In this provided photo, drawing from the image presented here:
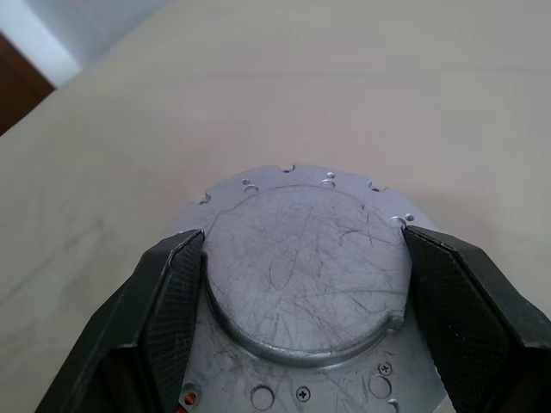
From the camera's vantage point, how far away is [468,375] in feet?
0.217

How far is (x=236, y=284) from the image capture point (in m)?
0.090

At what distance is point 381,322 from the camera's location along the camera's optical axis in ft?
0.267

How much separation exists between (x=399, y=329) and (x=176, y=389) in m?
0.055

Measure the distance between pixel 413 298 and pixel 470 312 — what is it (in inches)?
0.98

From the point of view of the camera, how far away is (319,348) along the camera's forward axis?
0.078m

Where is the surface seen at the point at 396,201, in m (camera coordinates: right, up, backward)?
(0.040, 0.002, -0.109)

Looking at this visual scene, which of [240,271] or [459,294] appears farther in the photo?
[240,271]

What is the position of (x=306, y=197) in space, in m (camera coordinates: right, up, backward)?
(0.011, 0.003, -0.110)

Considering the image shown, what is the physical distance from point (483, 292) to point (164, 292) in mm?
62

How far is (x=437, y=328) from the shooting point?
0.254 feet

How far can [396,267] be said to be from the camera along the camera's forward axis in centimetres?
9.1

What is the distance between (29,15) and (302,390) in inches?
44.07

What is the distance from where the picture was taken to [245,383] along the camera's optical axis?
0.078 metres

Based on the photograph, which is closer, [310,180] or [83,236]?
[310,180]

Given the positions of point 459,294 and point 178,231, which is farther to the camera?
point 178,231

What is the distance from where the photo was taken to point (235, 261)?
3.75 inches

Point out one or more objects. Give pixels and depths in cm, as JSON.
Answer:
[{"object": "lid", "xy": [306, 275], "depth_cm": 9.0}]
